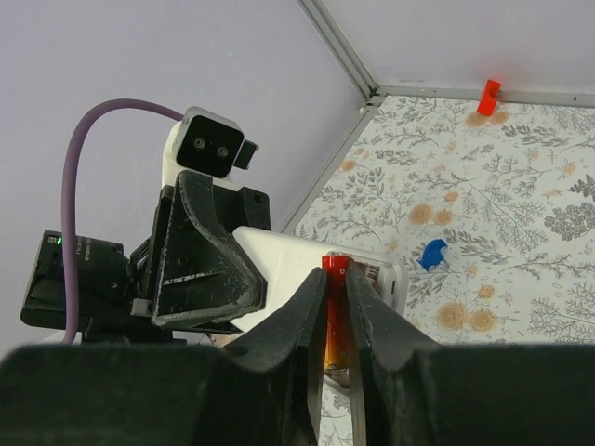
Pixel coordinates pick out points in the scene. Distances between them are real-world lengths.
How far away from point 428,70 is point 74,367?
833mm

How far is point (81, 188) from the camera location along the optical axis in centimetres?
66.9

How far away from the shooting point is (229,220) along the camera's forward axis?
11.18 inches

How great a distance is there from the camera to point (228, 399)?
4.3cm

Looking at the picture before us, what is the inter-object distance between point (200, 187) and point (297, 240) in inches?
4.14

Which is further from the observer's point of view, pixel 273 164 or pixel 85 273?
pixel 273 164

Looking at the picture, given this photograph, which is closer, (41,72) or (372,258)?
(372,258)

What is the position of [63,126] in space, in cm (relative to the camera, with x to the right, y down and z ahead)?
(-34.4, -14.2, 63.1)

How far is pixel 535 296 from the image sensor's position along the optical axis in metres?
0.458

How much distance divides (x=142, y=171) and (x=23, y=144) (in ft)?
0.538

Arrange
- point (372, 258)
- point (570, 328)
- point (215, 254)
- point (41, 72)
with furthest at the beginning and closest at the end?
point (41, 72), point (570, 328), point (215, 254), point (372, 258)

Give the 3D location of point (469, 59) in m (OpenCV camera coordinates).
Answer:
(0.295, -0.282, 0.664)

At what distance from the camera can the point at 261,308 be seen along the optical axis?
0.629 ft

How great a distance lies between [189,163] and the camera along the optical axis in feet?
0.981

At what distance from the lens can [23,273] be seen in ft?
2.161

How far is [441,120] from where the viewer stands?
0.713 m

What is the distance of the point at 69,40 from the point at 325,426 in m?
0.650
